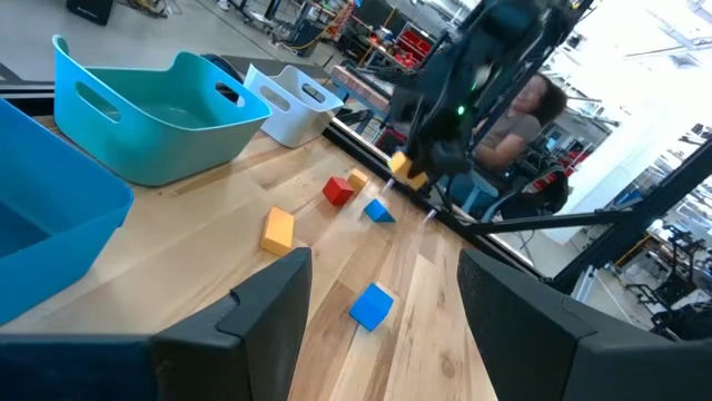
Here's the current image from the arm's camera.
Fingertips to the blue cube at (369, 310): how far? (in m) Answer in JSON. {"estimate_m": 0.26}
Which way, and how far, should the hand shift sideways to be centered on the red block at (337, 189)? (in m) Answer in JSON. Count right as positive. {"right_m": -0.04}
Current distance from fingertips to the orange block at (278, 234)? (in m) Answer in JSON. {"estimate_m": 0.28}
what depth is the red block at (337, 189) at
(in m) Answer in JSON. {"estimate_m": 0.53}
